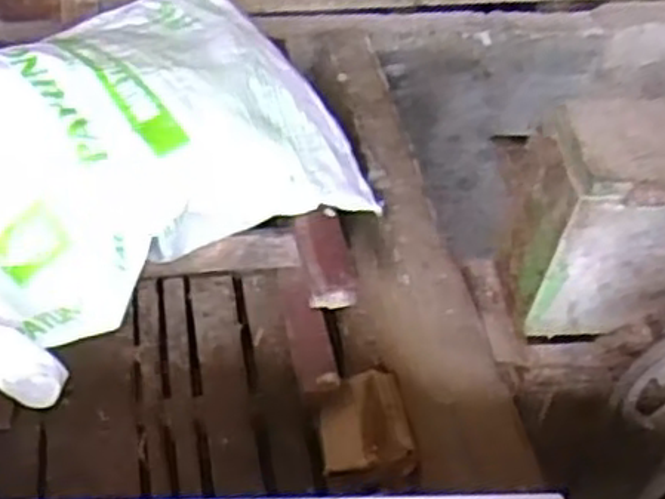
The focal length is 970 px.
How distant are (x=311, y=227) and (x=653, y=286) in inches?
14.97

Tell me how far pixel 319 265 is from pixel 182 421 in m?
0.301

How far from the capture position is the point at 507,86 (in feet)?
5.995

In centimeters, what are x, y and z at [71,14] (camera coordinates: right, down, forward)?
(-41.6, -37.7, 152.3)

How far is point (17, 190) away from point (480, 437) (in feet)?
1.924

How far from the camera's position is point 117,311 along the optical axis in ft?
3.543

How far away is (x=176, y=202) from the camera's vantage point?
1.091 m

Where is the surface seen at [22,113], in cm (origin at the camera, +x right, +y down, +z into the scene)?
(-34.3, -15.2, 104.8)

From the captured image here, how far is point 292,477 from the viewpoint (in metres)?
1.199

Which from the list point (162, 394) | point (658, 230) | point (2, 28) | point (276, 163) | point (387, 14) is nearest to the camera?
point (658, 230)

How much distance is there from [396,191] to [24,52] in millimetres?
522

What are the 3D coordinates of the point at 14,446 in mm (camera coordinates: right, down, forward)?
(-395, 245, 1161)

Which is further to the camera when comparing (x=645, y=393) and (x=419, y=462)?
(x=419, y=462)

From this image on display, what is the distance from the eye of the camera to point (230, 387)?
128.2 cm

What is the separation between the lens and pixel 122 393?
4.085 ft

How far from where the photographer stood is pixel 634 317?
3.633 ft

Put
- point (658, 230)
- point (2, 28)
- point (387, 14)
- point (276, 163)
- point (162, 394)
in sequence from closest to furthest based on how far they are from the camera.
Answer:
point (658, 230) < point (276, 163) < point (162, 394) < point (2, 28) < point (387, 14)

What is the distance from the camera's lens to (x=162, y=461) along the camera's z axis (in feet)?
3.862

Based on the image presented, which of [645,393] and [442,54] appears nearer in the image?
[645,393]

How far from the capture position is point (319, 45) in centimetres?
161.2

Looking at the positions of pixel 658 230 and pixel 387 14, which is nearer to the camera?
pixel 658 230

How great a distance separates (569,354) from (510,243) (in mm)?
142
